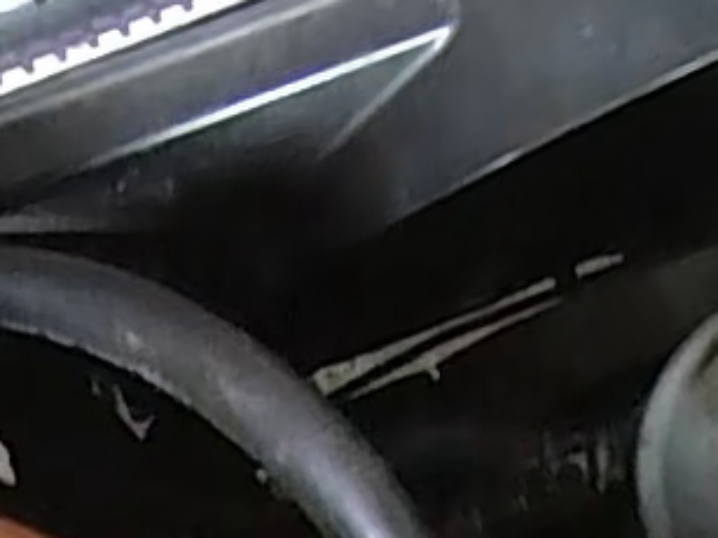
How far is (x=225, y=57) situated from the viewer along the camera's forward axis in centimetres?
40.7

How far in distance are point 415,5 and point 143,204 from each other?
0.354 ft

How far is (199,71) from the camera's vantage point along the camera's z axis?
40.6 cm

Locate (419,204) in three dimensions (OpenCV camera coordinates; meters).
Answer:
(0.020, -0.021, 0.422)

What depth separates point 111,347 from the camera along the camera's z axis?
0.341 metres

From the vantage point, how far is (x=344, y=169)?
42.3cm

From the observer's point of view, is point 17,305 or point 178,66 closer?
point 17,305

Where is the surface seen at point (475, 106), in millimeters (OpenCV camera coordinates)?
(37, -52, 410)

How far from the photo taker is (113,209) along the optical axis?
417 mm

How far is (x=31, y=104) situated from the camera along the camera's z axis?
396 mm

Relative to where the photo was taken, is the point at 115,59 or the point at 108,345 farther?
the point at 115,59

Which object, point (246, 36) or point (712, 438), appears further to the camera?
point (246, 36)

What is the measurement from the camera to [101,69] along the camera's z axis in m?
0.396

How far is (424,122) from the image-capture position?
0.417m

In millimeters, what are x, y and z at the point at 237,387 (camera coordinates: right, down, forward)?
(-30, 29, 324)

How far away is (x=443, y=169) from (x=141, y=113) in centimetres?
9.7

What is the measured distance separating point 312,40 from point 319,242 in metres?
0.067

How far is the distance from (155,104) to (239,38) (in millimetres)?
33

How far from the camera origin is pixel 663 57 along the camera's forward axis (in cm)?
39.3

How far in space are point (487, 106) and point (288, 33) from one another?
6.7cm

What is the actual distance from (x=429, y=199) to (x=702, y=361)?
109 mm
